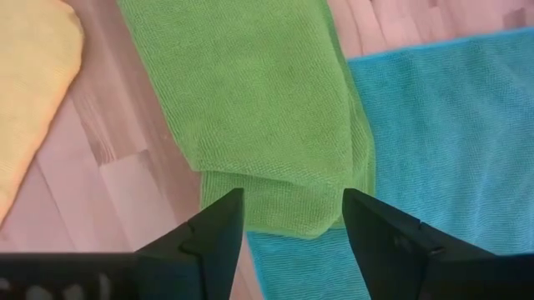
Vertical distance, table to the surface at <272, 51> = 0.023 m
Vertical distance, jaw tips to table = 0.114 m
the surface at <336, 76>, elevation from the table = 0.027 m
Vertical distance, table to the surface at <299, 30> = 0.023 m
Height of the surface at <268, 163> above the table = 0.042 m
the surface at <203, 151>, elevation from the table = 0.042 m
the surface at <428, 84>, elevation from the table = 0.000 m
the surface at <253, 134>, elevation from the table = 0.036 m
